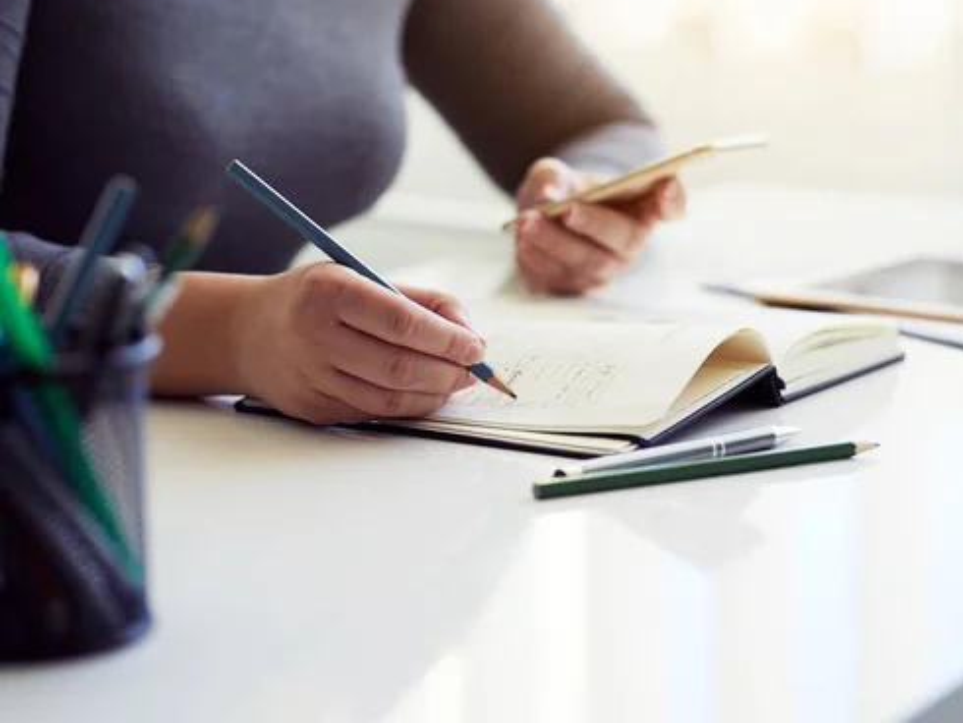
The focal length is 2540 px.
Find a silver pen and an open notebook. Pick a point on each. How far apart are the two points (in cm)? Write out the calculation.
Silver pen: pixel (686, 450), depth ≈ 120.7 cm
Open notebook: pixel (639, 378), depth ≈ 128.6 cm
Difference across the image ≈ 3.9 cm
Depth difference = 128.6 - 120.7 = 7.9 cm
Distance = √(difference across the image² + depth difference²) = √(3.9² + 7.9²) = 8.8 cm
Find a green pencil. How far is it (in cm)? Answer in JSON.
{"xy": [694, 470], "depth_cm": 119.0}
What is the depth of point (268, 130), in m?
1.70
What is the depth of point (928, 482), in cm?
119.2
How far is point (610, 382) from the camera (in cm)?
129.0
